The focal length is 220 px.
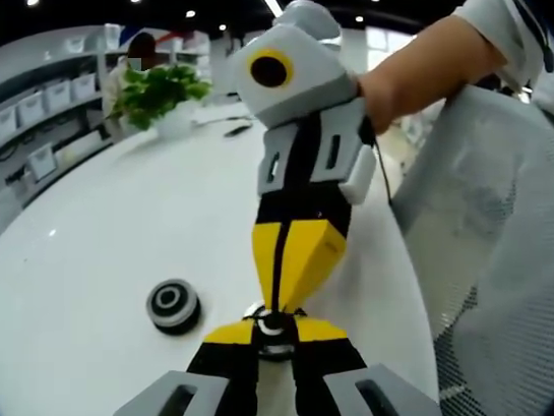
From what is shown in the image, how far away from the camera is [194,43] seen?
2.939m

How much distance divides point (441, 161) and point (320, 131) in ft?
0.555

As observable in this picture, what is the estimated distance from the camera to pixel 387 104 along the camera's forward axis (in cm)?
16.8

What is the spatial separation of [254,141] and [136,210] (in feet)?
1.065

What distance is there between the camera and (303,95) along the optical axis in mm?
125

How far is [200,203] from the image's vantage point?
11.02 inches

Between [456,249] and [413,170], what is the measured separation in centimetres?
11.5

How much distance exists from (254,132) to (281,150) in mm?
494

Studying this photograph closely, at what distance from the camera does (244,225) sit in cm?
23.4

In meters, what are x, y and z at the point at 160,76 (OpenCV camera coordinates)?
(-0.383, -0.448, 0.553)

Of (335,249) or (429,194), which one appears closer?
(335,249)

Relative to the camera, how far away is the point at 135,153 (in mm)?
627

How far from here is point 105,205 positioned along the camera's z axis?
0.310 metres

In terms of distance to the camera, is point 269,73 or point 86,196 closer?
point 269,73

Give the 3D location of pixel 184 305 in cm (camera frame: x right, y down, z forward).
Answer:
(-6.5, 6.7, 13.1)

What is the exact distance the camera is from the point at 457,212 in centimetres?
16.4
